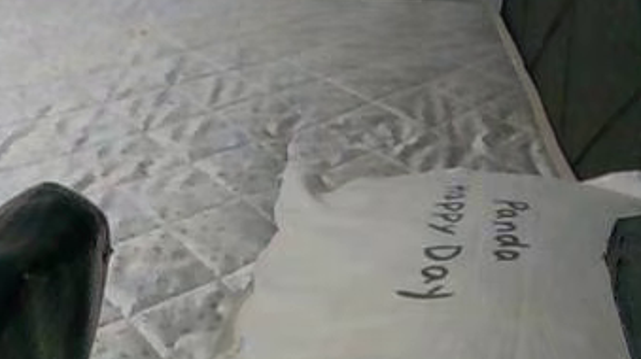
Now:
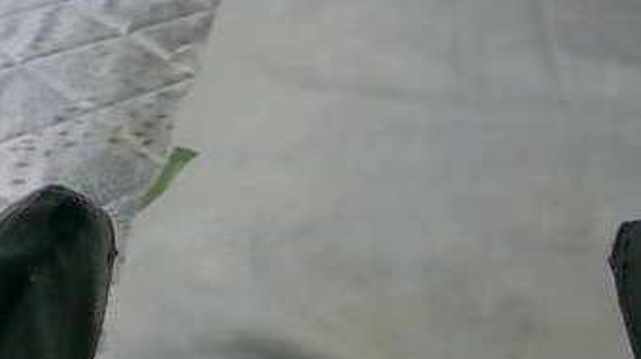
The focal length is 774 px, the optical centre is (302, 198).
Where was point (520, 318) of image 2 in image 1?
out of view
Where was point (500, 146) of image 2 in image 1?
out of view
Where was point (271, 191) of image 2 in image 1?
out of view
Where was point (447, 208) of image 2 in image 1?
out of view
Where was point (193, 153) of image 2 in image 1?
out of view
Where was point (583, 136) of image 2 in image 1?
out of view
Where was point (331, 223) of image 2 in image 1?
out of view
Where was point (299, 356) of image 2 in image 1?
out of view
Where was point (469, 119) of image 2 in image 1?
out of view
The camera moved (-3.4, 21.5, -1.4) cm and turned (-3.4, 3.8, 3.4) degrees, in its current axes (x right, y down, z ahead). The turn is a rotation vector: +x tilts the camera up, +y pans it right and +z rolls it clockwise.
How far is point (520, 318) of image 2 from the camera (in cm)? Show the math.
Same point in image 1: out of view, so can't triangulate
Estimated depth ≈ 22.1 cm
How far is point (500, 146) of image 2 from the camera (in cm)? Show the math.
Same point in image 1: out of view, so can't triangulate
Estimated depth ≈ 25.4 cm
